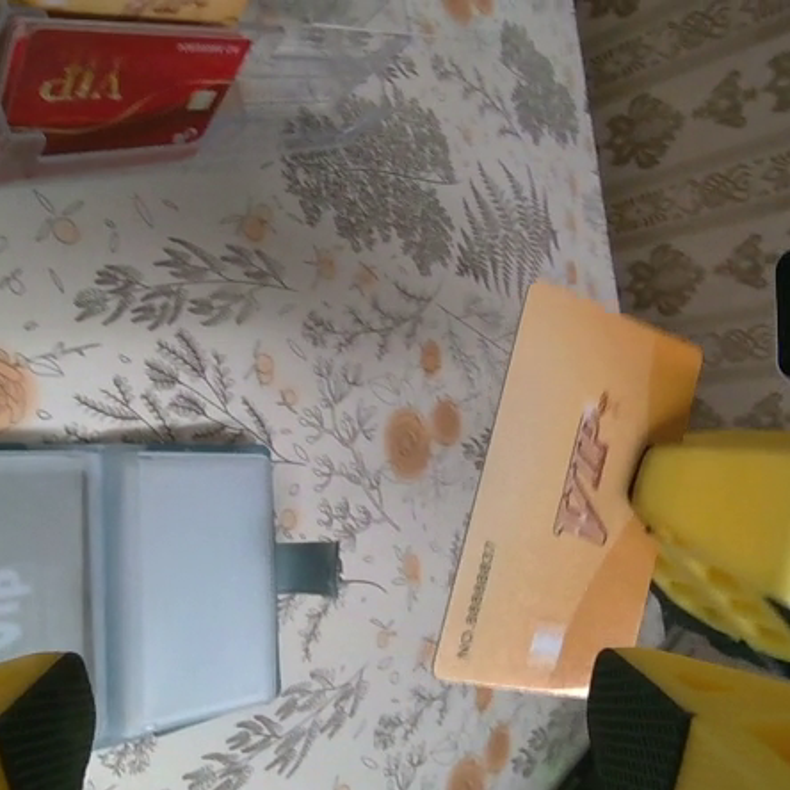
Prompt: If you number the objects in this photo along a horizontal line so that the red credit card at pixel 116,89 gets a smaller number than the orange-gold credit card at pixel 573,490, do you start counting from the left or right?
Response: left

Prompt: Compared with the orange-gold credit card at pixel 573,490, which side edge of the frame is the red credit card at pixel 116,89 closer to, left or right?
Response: left

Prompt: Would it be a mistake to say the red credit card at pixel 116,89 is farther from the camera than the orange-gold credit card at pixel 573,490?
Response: no

